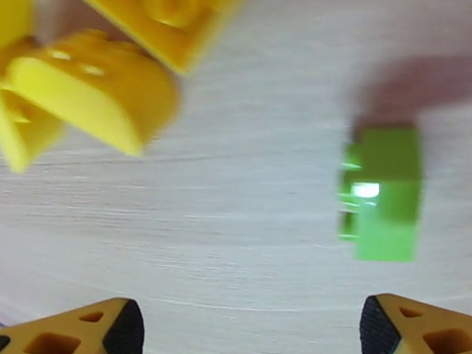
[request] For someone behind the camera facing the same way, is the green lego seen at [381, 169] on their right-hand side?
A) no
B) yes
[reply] B
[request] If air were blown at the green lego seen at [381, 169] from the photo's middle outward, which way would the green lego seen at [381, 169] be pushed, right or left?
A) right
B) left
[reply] A
